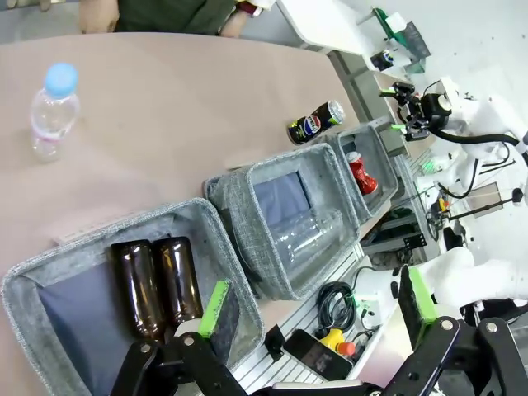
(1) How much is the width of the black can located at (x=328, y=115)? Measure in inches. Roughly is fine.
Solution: roughly 2in
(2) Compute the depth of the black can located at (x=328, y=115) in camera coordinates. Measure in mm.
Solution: Its depth is about 612mm.
